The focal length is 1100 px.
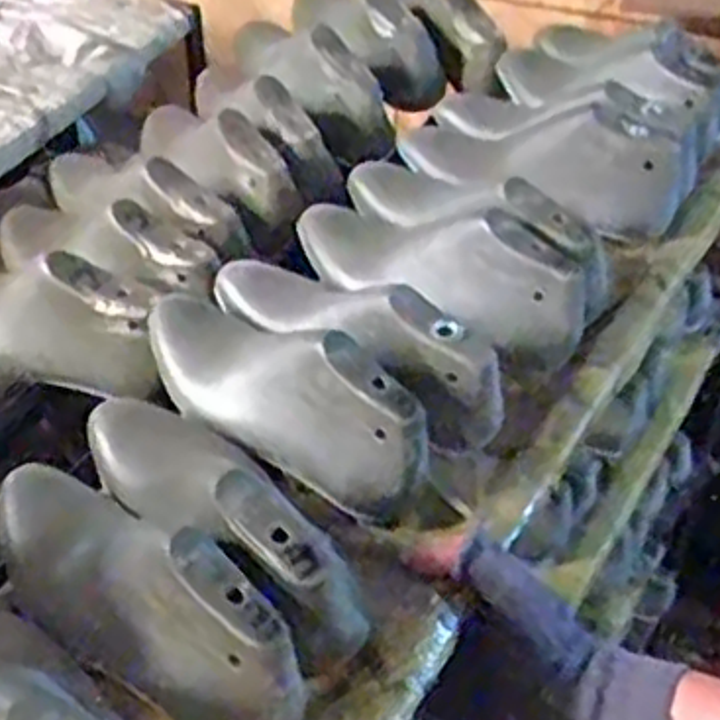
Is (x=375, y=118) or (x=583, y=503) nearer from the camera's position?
(x=583, y=503)

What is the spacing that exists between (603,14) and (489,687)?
972 mm

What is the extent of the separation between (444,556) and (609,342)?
0.759 feet

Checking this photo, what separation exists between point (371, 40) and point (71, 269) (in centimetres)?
49.7

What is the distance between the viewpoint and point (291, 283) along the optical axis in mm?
761

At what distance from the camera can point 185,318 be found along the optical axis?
0.71 m

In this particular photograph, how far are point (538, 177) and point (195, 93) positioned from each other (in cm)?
41.2

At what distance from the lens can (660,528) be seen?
132.7 centimetres

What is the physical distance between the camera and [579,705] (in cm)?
56.4

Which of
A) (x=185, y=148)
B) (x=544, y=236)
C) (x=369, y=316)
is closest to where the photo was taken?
(x=369, y=316)

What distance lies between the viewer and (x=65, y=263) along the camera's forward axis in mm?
782

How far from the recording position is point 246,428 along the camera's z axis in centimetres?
65.9

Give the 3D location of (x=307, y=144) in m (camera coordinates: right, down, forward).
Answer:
(-0.047, -0.187, 0.965)

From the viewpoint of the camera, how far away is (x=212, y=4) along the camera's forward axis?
1611mm

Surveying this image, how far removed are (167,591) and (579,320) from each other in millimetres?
342

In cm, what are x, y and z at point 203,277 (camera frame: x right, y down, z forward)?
(-11.4, -6.0, 79.8)

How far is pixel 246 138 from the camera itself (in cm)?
93.5

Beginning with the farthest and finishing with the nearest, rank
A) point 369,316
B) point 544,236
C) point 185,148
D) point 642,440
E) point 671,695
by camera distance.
point 642,440
point 185,148
point 544,236
point 369,316
point 671,695

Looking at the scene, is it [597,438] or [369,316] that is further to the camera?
[597,438]

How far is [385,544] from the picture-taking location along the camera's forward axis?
0.61 metres

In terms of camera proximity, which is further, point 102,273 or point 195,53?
point 195,53

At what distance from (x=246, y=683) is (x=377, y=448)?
0.17 meters

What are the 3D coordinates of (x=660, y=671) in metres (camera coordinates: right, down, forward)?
(0.149, 0.155, 0.554)
